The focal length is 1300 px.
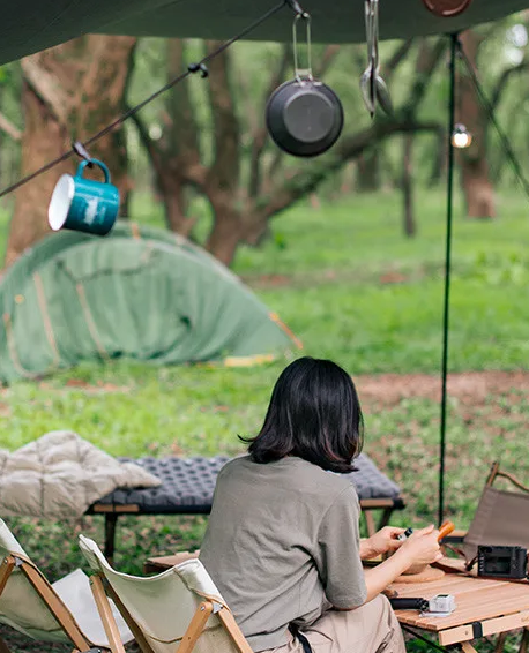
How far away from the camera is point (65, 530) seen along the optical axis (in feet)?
20.0

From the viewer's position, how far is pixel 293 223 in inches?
1039

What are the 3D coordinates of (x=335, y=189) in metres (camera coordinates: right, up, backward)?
(1.87, 3.61, -34.20)

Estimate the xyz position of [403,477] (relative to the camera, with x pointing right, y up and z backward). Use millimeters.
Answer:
(768, -831, -7171)

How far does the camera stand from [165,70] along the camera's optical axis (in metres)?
20.8

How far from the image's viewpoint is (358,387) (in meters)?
9.62

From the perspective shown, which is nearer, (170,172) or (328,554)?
(328,554)

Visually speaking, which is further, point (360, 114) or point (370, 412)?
point (360, 114)

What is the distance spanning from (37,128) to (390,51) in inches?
461

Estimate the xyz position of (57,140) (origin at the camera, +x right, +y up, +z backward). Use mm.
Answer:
(-1737, 1563, -10825)

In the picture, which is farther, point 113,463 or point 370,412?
point 370,412

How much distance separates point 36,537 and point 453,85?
2.78 m

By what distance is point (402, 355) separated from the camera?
11.0m

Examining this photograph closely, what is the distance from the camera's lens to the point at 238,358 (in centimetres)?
1072

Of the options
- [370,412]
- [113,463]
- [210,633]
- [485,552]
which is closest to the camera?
[210,633]

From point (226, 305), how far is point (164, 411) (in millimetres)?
2101

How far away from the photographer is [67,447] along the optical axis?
5.14 m

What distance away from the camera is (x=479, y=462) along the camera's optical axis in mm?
7590

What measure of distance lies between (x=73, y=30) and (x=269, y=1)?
146cm

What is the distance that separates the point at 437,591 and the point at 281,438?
82cm

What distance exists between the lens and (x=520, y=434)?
828 cm

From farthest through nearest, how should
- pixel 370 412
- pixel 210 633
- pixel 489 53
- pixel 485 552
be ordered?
pixel 489 53 → pixel 370 412 → pixel 485 552 → pixel 210 633

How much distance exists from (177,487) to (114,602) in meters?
1.46
